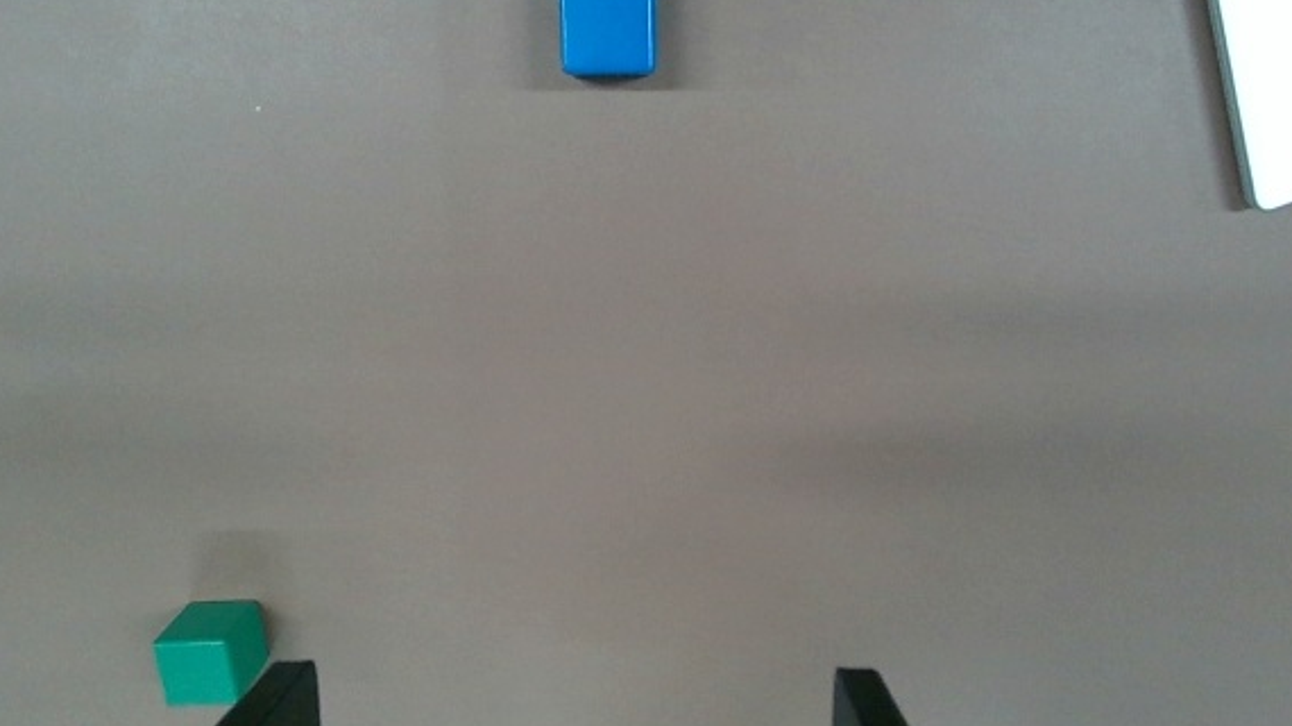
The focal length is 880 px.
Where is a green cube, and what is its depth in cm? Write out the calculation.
Location: (211, 652)
Edges: (210, 602), (210, 704)
Apparent span = 704 − 602 = 102 px
Actual span ≈ 6.7 cm
Distance = focal length × actual span / apparent span = 880 × 6.7 / 102 = 57.8 cm
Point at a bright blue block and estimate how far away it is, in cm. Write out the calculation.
Location: (608, 5)
Edges: (561, 23), (656, 23)
Apparent span = 656 − 561 = 95 px
Actual span ≈ 4.9 cm
Distance = focal length × actual span / apparent span = 880 × 4.9 / 95 = 45.4 cm
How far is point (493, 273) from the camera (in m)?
0.540
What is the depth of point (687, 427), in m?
0.569
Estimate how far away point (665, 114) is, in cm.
51.3
